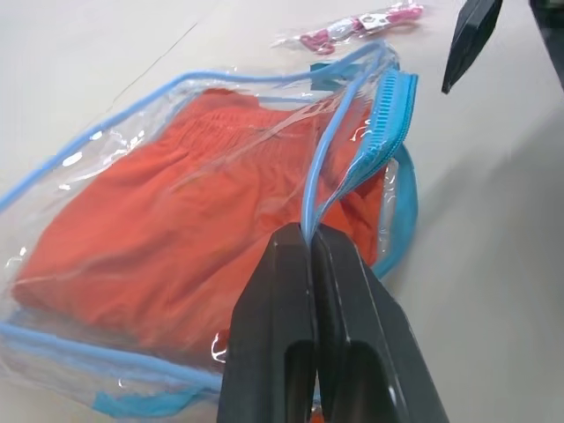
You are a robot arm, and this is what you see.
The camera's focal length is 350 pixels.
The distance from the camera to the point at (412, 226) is 194 mm.
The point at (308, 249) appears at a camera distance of 79 mm.
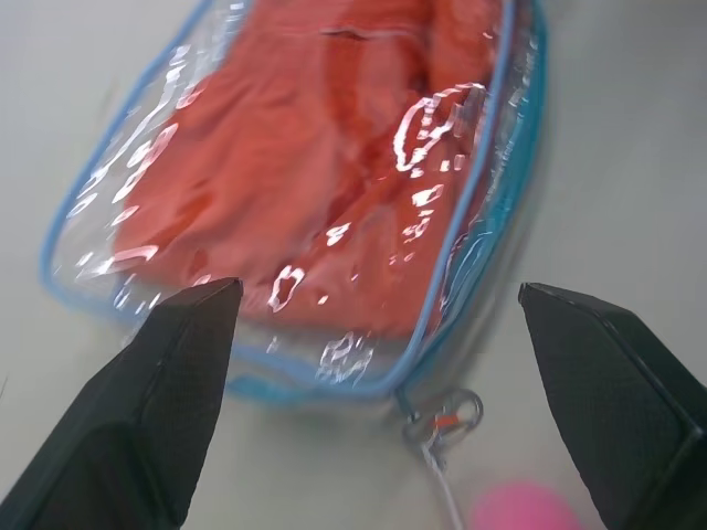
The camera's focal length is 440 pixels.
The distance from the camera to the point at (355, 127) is 209 mm.
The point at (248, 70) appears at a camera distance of 241 mm.
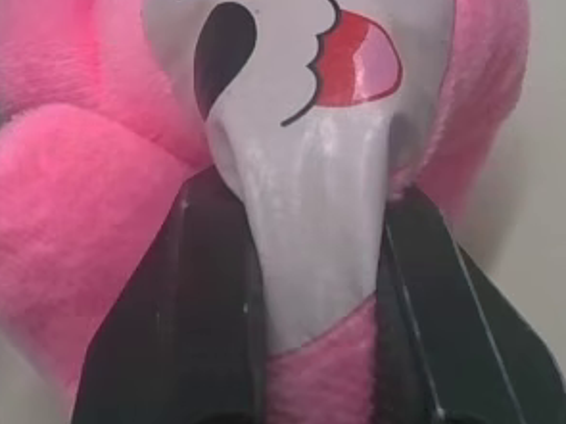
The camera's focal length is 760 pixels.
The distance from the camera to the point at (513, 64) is 96 mm.
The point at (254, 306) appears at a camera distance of 62 mm.
